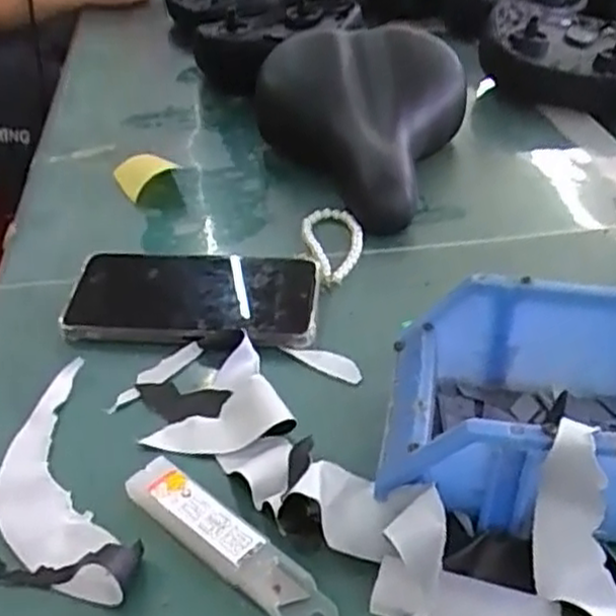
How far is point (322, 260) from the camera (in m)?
0.567
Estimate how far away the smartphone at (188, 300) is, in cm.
51.2
